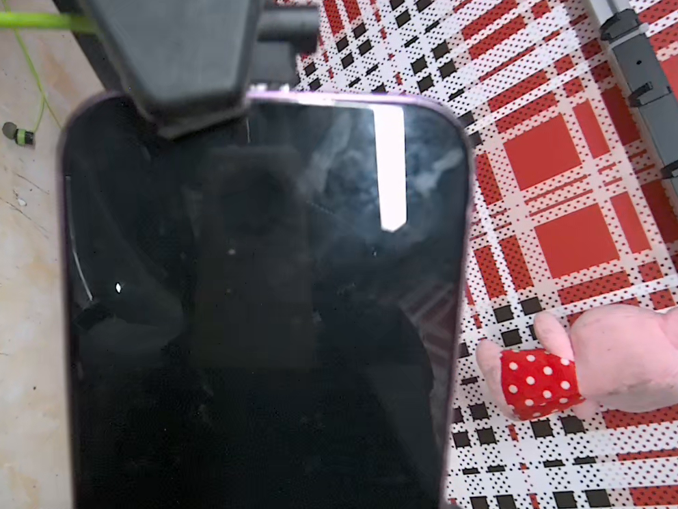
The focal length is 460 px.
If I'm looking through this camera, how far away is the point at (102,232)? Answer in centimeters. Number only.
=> 7.6
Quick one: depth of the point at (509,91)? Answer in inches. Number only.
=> 27.2
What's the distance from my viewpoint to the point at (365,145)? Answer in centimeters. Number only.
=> 8.4
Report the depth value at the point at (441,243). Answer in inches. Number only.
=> 3.5
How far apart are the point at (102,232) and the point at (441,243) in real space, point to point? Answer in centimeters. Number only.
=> 6.1
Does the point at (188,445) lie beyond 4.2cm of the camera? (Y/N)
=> Y
